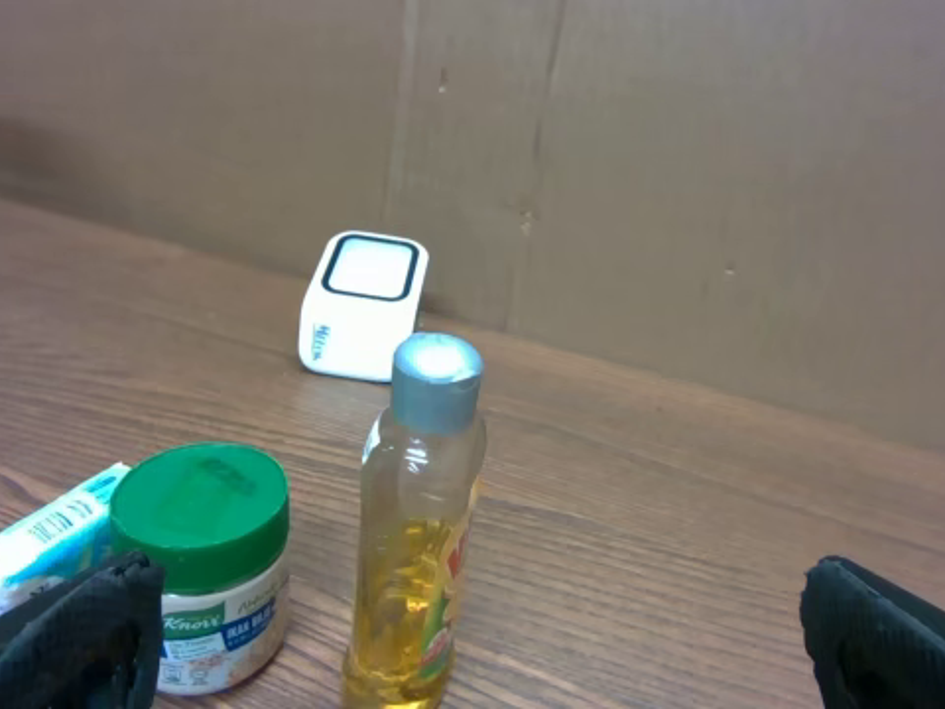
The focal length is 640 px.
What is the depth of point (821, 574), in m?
0.091
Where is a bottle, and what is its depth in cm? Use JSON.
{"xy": [428, 440], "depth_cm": 21.7}
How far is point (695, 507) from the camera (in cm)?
43.6
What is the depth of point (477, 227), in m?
0.633
